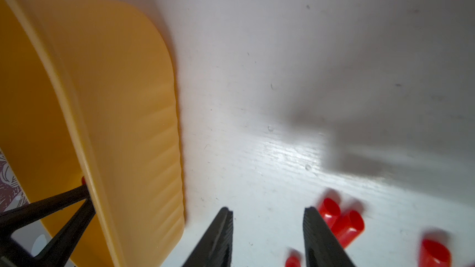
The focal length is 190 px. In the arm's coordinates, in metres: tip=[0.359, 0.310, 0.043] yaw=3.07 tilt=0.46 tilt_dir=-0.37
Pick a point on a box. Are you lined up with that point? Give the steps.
Box: at (114, 89)
Spot straight below the gripper: (287, 176)
Gap right in the picture ≈ -0.074 m
Gap up in the picture ≈ 0.058 m
Picture right, in the arm's axes = (cos(yaw), sin(yaw)) = (cos(3.07), sin(3.07)) = (-0.997, 0.072)
Picture up, in the arm's axes = (-sin(yaw), cos(yaw)) = (-0.072, -0.997)
Move = gap right × picture right + gap up × picture up = -0.074 × (-0.997, 0.072) + 0.058 × (-0.072, -0.997) = (0.070, -0.063) m
New position = tip + move = (0.359, 0.310) + (0.070, -0.063) = (0.429, 0.247) m
Length of the move = √(0.070² + (-0.063)²) = 0.094 m
Lined up (within 0.02 m)? 0.094 ≥ 0.02, so no
